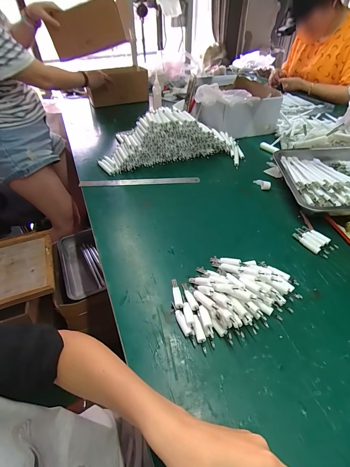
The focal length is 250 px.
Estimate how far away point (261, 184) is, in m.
0.67
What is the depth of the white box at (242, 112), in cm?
100.2
